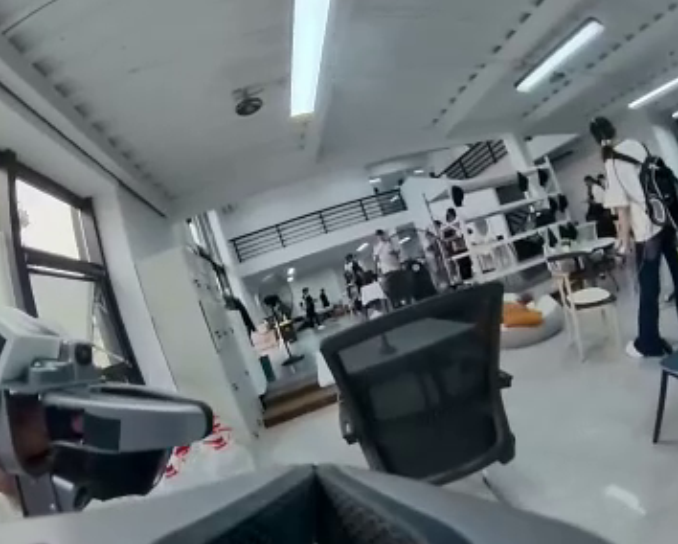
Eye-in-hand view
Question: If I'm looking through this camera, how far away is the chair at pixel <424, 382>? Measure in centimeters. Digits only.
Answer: 74

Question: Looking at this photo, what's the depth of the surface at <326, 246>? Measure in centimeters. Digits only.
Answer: 503

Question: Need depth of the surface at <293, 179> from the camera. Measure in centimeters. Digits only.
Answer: 359

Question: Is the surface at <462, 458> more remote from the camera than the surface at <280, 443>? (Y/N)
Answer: N

